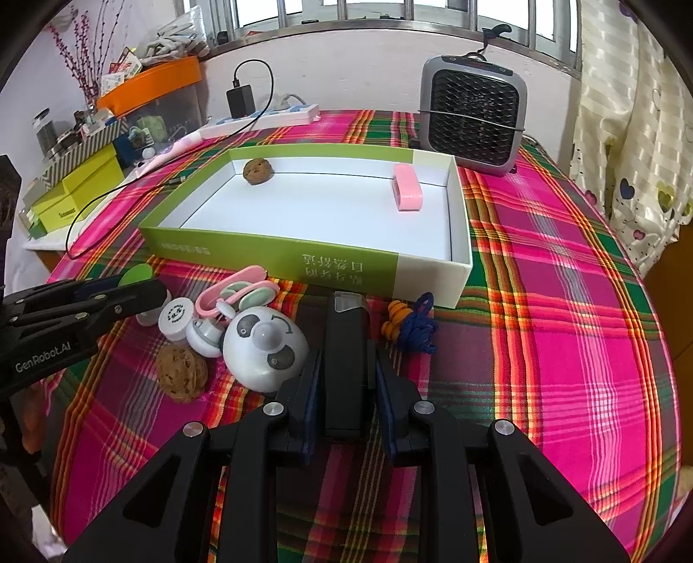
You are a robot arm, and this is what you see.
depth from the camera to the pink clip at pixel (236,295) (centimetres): 13.8
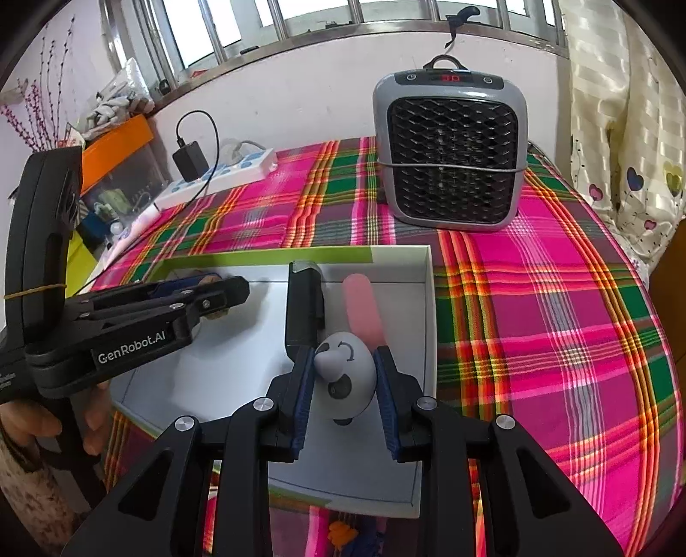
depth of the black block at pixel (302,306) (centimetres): 15.6
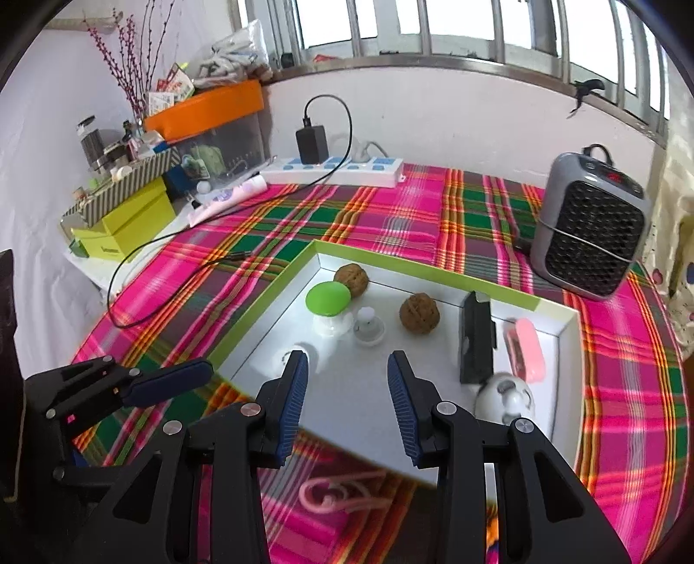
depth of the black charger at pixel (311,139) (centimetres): 38.7
